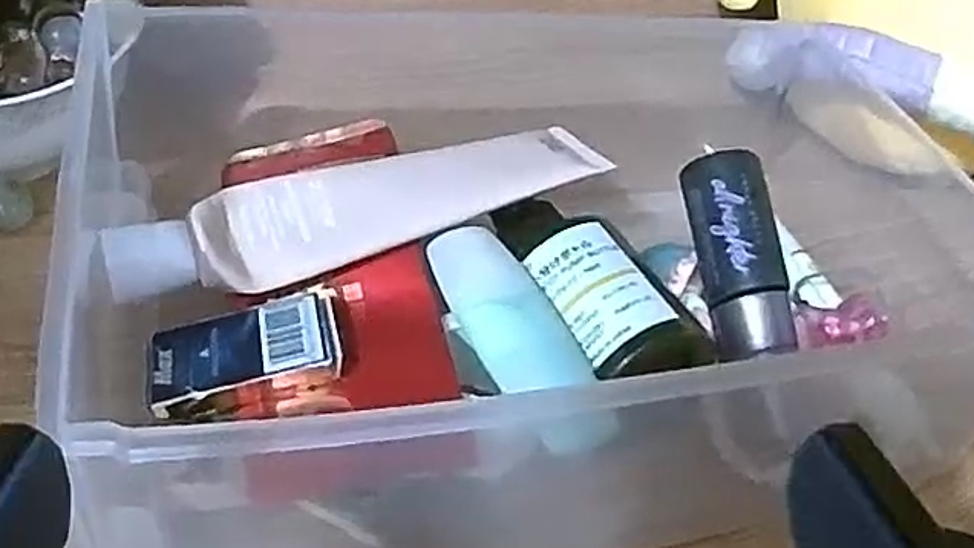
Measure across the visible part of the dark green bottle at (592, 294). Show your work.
Real size: about 2.6 cm
Opposite edges: (563, 316), (638, 260)
Size in the image = sqrt((638 - 563)^2 + (316 - 260)^2) = 94 px
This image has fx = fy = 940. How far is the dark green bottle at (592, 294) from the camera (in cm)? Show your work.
Distance from the camera = focal length * real size / size in the image = 940 * 2.6 / 94 = 26.0 cm
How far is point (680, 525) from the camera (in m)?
0.220
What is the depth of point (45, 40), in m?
0.282
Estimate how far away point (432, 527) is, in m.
0.188
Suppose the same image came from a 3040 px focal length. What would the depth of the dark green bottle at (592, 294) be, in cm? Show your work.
Distance from the camera = focal length * real size / size in the image = 3040 * 2.6 / 94 = 84.1 cm
